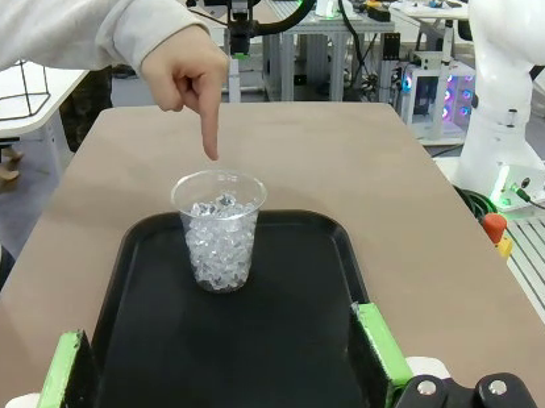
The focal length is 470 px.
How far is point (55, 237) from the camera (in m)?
0.577
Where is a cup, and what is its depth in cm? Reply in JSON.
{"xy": [217, 233], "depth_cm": 43.3}
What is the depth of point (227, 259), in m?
0.457
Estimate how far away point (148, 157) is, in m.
0.755
